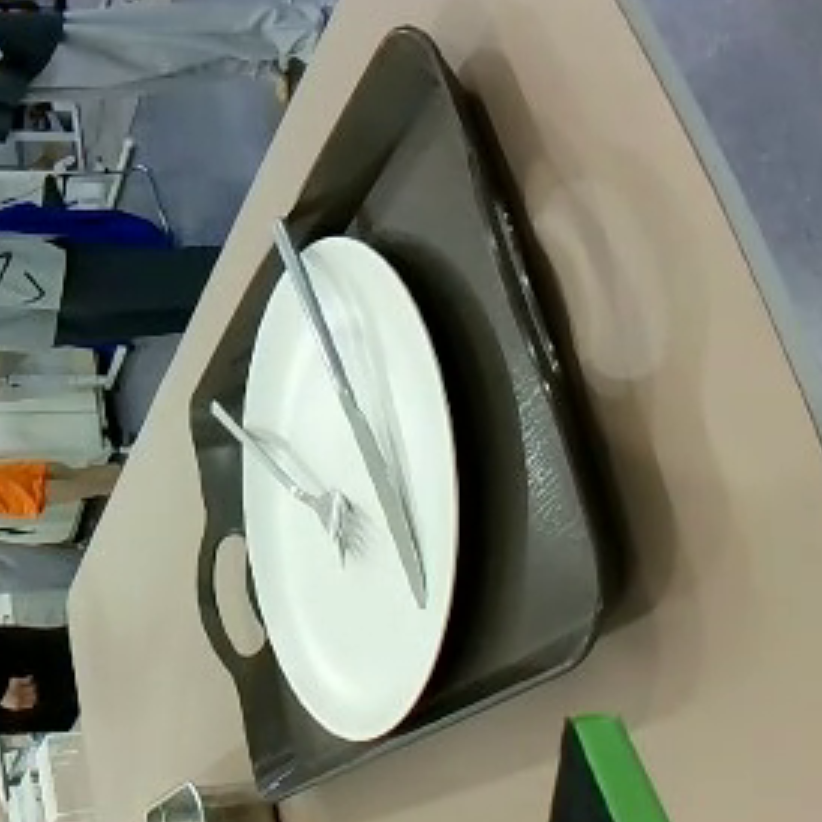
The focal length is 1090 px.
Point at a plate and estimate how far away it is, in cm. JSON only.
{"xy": [355, 643], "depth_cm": 56.0}
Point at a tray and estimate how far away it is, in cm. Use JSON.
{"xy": [409, 172], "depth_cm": 50.4}
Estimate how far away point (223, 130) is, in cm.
338.1
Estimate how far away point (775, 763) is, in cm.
30.9
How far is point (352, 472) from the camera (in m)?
0.563
